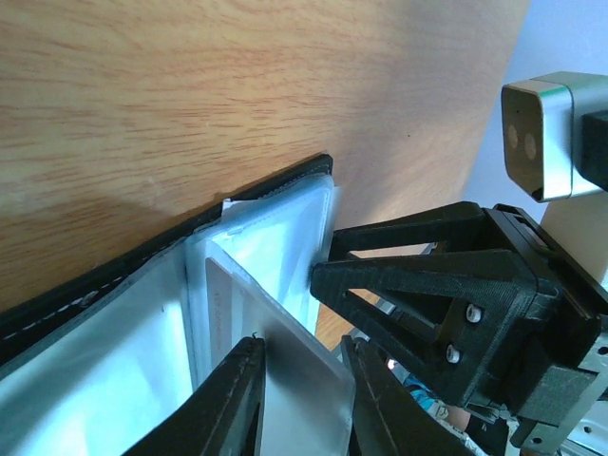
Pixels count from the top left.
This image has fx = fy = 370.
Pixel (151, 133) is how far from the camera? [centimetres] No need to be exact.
Around 9 cm
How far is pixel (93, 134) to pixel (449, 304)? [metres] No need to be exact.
Around 0.15 m
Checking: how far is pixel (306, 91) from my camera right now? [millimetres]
Around 131 mm
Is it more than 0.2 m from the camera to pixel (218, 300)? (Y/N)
N
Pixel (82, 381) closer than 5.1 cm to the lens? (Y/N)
N
